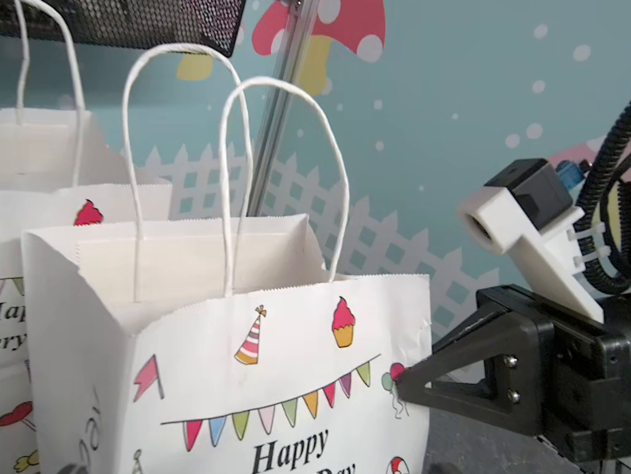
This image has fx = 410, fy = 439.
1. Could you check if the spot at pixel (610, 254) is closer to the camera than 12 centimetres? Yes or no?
No
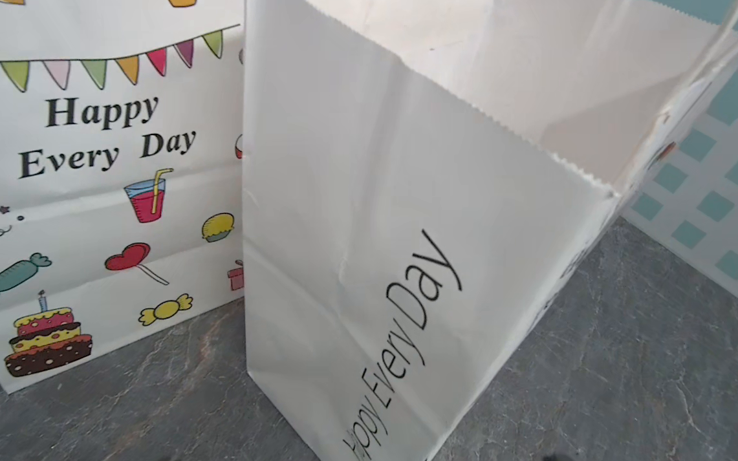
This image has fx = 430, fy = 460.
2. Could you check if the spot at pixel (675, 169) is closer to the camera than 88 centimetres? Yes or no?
Yes
